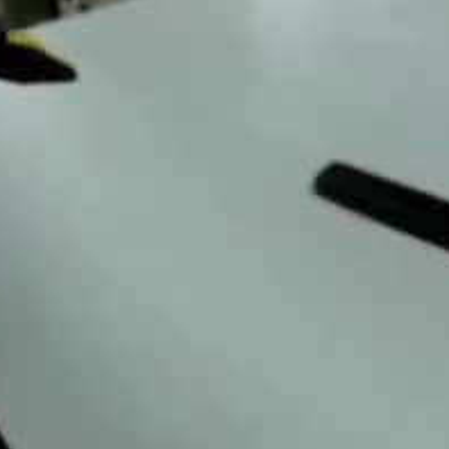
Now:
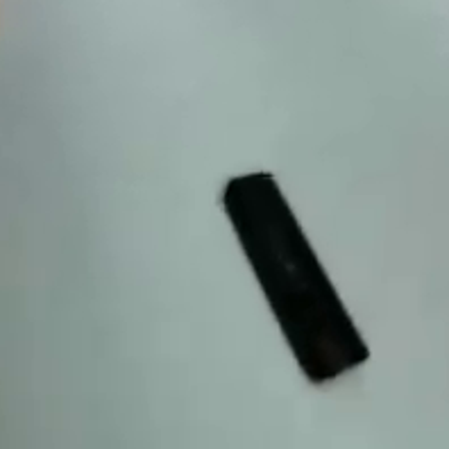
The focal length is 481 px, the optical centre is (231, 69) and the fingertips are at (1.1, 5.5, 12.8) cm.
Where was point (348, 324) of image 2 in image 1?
out of view
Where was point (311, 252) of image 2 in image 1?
[406, 188]
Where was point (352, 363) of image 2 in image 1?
out of view
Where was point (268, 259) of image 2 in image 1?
[374, 206]
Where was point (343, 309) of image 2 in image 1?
out of view
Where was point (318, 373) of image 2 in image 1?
out of view
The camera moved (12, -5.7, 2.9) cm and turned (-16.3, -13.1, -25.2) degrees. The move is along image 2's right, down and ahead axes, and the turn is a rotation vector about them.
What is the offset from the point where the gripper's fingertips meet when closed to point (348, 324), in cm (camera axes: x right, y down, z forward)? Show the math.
Same point in image 1: out of view, so can't triangulate
Depth by eye ≈ 25.5 cm
Right of the camera ≈ 7.1 cm
Down from the camera ≈ 15.4 cm
From the fingertips = (right, down, depth) - fingertips = (7.1, 15.4, 25.5) - (1.1, 5.5, 12.8) = (6.0, 9.9, 12.7) cm
Between the fingers? no
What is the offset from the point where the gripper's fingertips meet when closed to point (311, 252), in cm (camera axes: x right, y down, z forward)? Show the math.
Same point in image 1: (406, 188)
Lens distortion: significant, but it mostly cancels in the depth
Without the rotation = (406, 188) rotated by (16.3, 13.1, 25.2) degrees = (483, 148)
Shift in x = 483 - 311 = 172 px
Pixels from centre = 483 - 231 = 252 px
Depth = (focal length * move right - pixels from centre * move ahead) / shift = (481 * 12 - 252 * 2.9) / 172 = (5772 - 730.8) / 172 = 5041.2 / 172 = 29.3 cm
Right of the camera ≈ 5.2 cm
Down from the camera ≈ 11.9 cm
From the fingertips = (right, down, depth) - fingertips = (5.2, 11.9, 29.3) - (1.1, 5.5, 12.8) = (4.1, 6.4, 16.5) cm
Between the fingers? no
